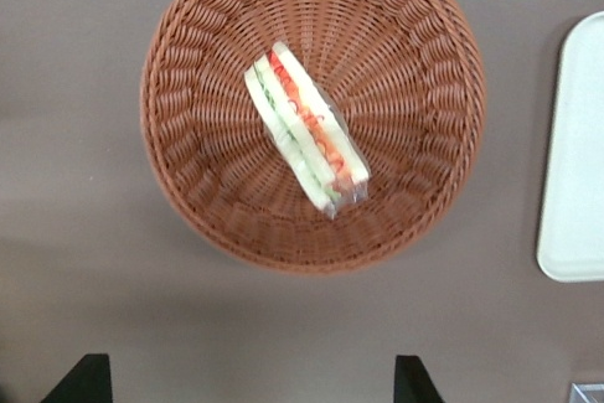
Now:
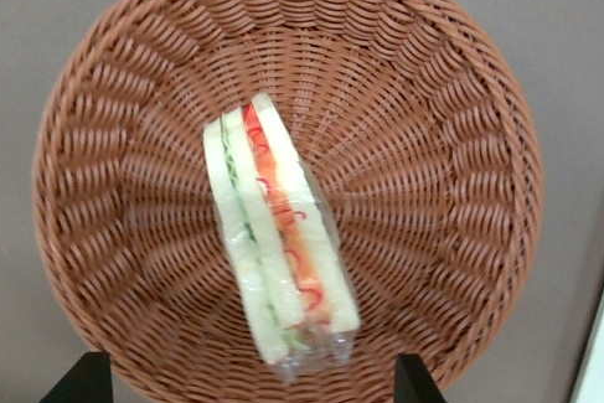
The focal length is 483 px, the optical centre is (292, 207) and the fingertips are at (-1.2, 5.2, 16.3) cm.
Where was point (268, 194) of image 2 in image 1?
[297, 108]
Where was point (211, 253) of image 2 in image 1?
[266, 160]
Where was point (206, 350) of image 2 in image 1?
[277, 227]
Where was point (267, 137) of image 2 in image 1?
[288, 71]
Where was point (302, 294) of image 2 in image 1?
[331, 164]
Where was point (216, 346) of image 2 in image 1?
[283, 223]
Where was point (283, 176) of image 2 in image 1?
[304, 95]
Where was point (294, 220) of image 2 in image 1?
[317, 121]
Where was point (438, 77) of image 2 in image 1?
[397, 1]
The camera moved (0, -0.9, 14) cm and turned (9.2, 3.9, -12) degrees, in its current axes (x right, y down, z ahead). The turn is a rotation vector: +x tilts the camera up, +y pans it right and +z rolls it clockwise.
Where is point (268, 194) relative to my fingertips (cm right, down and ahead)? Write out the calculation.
Match in image 1: (297, 108)
Lens distortion: small
Corrected for the turn = (297, 108) rotated by (-9.2, -3.9, 12) degrees = (277, 186)
Disparity in x = 277 − 268 = 9 px, too small to triangulate
Depth ≈ 23.1 cm
Right of the camera = (x − centre x) × depth / focal length = (268 − 292) × 23.1 / 483 = -1.1 cm
Down from the camera = (y − centre y) × depth / focal length = (194 − 207) × 23.1 / 483 = -0.6 cm
Offset = (right, down, depth) − fingertips = (-1.1, -0.6, 23.1) − (-1.2, 5.2, 16.3) = (0.1, -5.8, 6.8) cm
Would the fingertips close on that exact spot? no
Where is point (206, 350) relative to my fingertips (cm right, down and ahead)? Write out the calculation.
Match in image 1: (277, 227)
Lens distortion: small
Corrected for the turn = (277, 227) rotated by (-9.2, -3.9, 12) degrees = (231, 298)
Disparity in y = 298 − 350 = -52 px
Pixels from centre = 298 − 207 = 91 px
Depth = (focal length × move down − pixels from centre × move ahead) / disparity = (483 × (-0.9) − 91 × 14) / (-52) = (-434.7 − 1274) / (-52) = -1708.7 / (-52) = 32.9 cm
Right of the camera = (x − centre x) × depth / focal length = (206 − 292) × 32.9 / 483 = -5.9 cm
Down from the camera = (y − centre y) × depth / focal length = (350 − 207) × 32.9 / 483 = 9.7 cm
Offset = (right, down, depth) − fingertips = (-5.9, 9.7, 32.9) − (-1.2, 5.2, 16.3) = (-4.7, 4.5, 16.6) cm
Would the fingertips close on that exact spot? no
